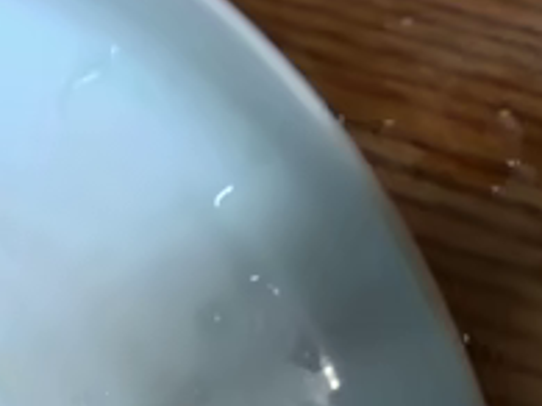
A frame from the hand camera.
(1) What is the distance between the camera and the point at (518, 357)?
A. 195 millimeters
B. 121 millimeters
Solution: B
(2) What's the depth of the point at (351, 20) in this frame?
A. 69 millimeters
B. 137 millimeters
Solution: B
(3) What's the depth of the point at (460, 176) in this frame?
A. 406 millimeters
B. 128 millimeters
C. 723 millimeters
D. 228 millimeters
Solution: B
